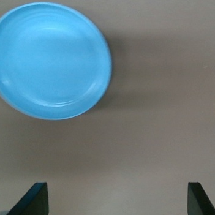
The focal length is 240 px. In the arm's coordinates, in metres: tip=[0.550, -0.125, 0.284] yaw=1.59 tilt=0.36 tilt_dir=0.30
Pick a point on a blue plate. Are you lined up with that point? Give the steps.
Blue plate: pixel (48, 61)
Going straight down, the gripper lands at: (110, 69)
Error right in the image: about -0.104 m
Error up in the image: about 0.015 m
Image right, in the arm's axes = (cos(yaw), sin(yaw)) = (cos(1.59), sin(1.59)) = (-0.019, 1.000)
Image up, in the arm's axes = (-sin(yaw), cos(yaw)) = (-1.000, -0.019)
Move = error right * image right + error up * image up = -0.104 * (-0.019, 1.000) + 0.015 * (-1.000, -0.019) = (-0.013, -0.104) m
Target = tip + move = (0.550, -0.125) + (-0.013, -0.104) = (0.537, -0.229) m
Distance to move = sqrt((-0.013)^2 + (-0.104)^2) = 0.105 m
Lined up (within 0.02 m)? 0.105 >= 0.02, so no
